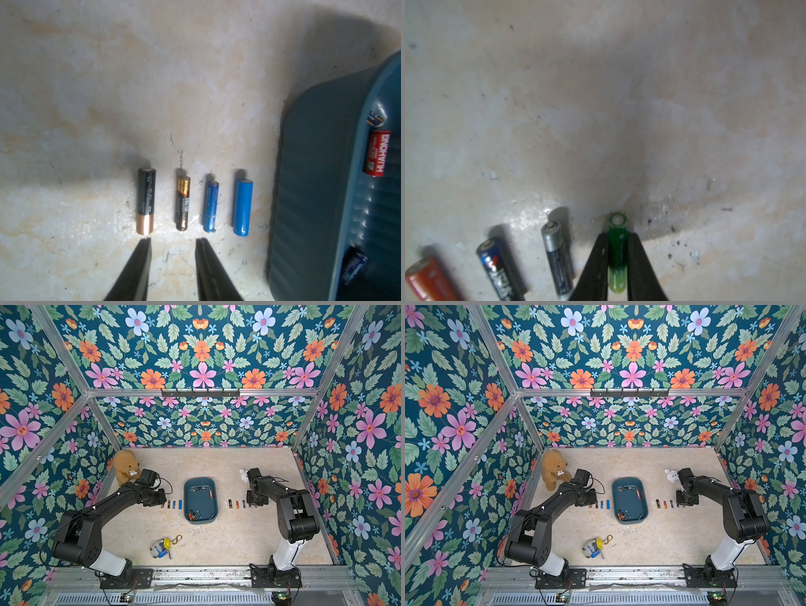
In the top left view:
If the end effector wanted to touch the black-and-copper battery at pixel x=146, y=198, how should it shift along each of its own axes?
2.5 centimeters to the left, 0.1 centimeters up, 3.6 centimeters forward.

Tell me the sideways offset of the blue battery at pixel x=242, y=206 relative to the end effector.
5.8 centimeters to the right.

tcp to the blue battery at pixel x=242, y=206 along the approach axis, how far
5.1 centimeters.

